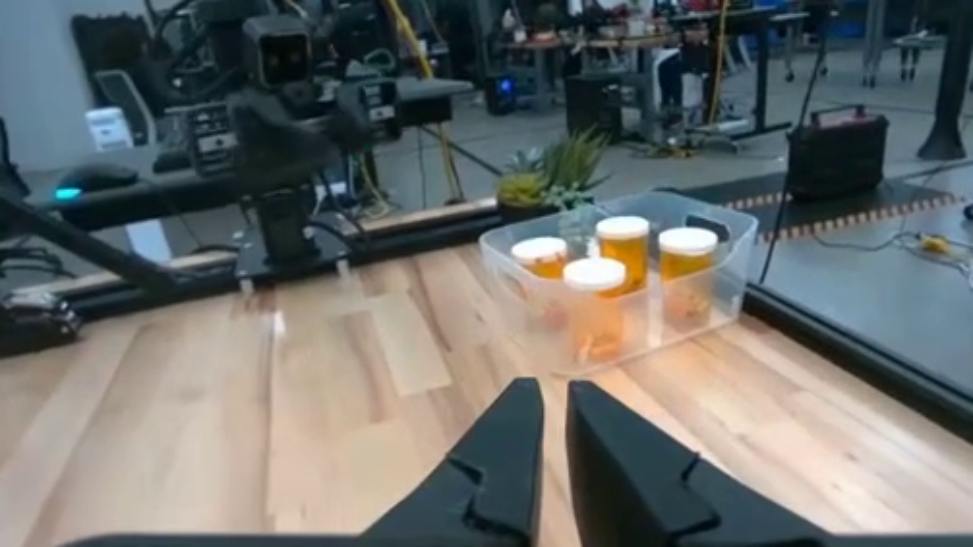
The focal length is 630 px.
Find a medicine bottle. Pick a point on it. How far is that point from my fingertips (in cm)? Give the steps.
Where the fingertips would meet: pixel (560, 403), depth ≈ 10.9 cm
Medicine bottle: pixel (592, 273), depth ≈ 46.2 cm
Ahead = object depth − fingertip depth = 46.2 − 10.9 = 35.3 cm
Right of the fingertips ≈ 5.8 cm
Down from the fingertips ≈ -3.5 cm
Total distance = √(ahead² + right² + down²) = √(35.3² + 5.8² + (-3.5)²) = 35.9 cm
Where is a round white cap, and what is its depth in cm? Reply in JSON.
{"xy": [618, 227], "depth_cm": 54.3}
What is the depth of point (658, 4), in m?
4.917
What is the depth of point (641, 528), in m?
0.070
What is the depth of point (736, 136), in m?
4.793
